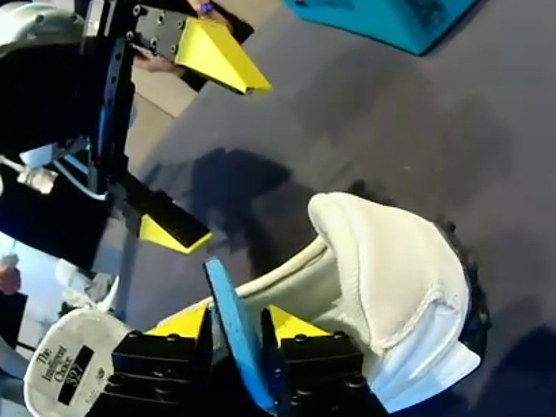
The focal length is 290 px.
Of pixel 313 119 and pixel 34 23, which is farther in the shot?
pixel 313 119

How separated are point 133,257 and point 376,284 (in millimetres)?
562

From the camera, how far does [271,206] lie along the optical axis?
29.8 centimetres

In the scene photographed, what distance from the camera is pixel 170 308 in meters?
0.342

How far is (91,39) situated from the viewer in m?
0.109

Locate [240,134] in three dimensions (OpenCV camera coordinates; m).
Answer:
(-0.056, -0.114, 0.427)

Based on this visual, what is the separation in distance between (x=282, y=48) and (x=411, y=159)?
388 mm

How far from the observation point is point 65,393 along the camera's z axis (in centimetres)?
8.5

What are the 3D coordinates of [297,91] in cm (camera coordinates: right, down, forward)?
(3.0, -15.9, 36.6)

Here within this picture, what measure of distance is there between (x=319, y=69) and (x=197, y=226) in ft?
0.973

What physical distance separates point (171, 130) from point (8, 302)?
228.7cm

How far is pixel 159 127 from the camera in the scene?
1801 millimetres

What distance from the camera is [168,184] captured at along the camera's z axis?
568mm

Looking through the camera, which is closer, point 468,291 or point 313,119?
point 468,291

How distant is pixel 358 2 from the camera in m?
0.235

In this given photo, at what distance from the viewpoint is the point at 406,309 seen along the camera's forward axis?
0.072m

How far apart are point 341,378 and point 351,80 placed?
302 mm

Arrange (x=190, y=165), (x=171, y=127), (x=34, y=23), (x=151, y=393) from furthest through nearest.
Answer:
(x=171, y=127), (x=190, y=165), (x=34, y=23), (x=151, y=393)

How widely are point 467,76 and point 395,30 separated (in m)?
0.091

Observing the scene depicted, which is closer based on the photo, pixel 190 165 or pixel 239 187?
pixel 239 187

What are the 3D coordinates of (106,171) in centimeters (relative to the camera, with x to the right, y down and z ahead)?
(-11.1, -2.4, 16.0)

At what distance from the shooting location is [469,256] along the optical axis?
14.4 cm

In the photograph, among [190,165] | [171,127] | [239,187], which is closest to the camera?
[239,187]
